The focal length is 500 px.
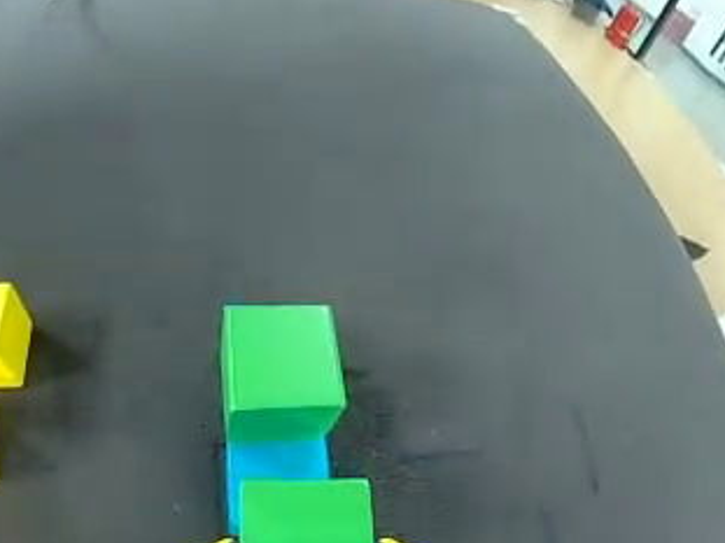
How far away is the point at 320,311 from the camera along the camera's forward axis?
0.136 m

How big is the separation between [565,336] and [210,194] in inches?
7.49

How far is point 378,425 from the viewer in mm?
181

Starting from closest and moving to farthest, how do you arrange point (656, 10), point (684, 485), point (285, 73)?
point (684, 485) → point (285, 73) → point (656, 10)

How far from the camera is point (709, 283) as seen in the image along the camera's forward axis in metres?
1.790

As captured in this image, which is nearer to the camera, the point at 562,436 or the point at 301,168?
the point at 562,436

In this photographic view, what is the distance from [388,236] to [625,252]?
0.571 feet

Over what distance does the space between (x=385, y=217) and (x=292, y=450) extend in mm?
144

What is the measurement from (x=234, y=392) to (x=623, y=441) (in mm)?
191

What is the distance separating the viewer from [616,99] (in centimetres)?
267.9

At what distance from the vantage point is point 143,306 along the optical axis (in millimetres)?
187

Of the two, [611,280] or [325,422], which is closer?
[325,422]

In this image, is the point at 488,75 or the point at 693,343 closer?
the point at 693,343

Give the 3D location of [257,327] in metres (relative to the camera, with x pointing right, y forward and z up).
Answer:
(-0.028, 0.128, -0.014)

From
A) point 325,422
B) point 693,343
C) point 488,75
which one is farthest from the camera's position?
point 488,75

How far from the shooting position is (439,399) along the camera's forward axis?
0.195 metres

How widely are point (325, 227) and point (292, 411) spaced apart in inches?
5.16

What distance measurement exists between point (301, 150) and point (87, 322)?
14.9 cm

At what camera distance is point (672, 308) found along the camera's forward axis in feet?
0.927

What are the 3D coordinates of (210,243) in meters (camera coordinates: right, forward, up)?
(-0.067, 0.215, 0.014)

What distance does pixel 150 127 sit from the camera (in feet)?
0.843

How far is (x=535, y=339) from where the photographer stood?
9.04 inches

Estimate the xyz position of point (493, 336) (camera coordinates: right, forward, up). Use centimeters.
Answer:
(6.1, 22.3, -2.9)
